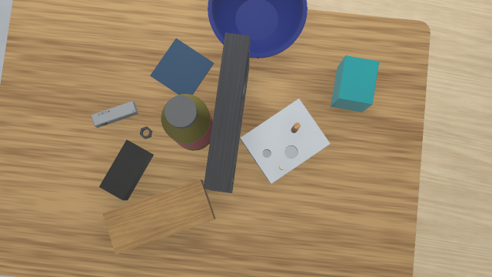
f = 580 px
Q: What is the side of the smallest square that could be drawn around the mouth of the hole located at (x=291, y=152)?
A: about 0.6 inches
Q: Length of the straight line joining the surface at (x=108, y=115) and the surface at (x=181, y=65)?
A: about 4.1 inches
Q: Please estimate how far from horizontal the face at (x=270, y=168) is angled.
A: about 0°
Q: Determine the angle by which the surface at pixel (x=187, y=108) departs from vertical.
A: about 90°
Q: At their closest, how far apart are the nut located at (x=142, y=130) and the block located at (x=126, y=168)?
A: about 0.4 inches
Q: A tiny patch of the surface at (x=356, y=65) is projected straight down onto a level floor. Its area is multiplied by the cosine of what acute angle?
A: about 0°
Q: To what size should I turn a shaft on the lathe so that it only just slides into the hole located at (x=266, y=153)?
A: about 0.4 inches
